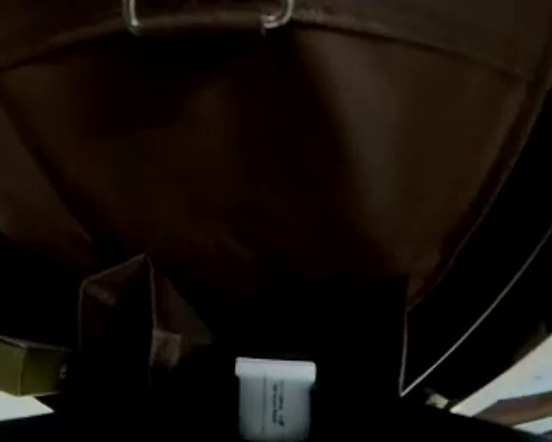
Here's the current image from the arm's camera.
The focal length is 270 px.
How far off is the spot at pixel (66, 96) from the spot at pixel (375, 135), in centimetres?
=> 9.3 centimetres
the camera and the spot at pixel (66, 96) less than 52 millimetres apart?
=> no
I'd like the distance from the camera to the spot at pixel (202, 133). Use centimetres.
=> 7.9 centimetres
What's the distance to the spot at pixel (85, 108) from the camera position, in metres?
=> 0.072 metres
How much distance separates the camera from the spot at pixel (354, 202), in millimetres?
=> 80 millimetres
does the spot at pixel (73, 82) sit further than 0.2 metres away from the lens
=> no
